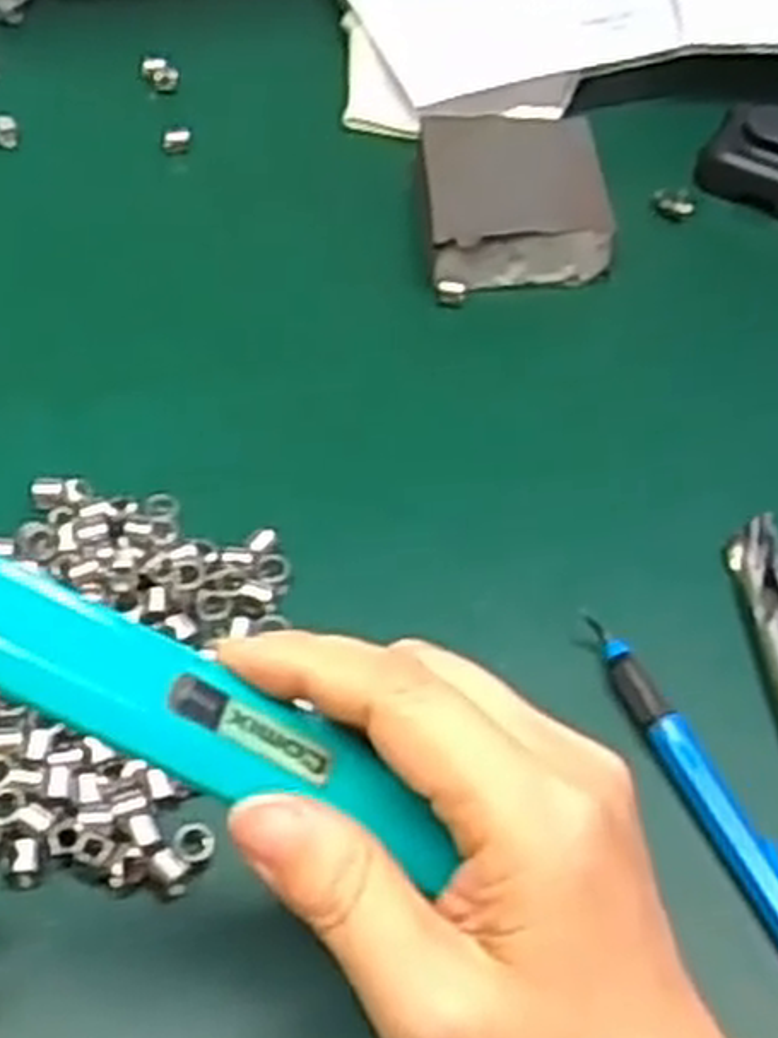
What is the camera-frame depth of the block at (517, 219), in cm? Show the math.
Edges: (427, 208), (612, 209)
Real size across the view ≈ 7.2 cm
Size in pixels = sqrt((612 - 427)^2 + (209 - 208)^2) = 185 px
Focal length ≈ 1330 px
Depth = focal length * real size / size in pixels = 1330 * 7.2 / 185 = 51.8 cm
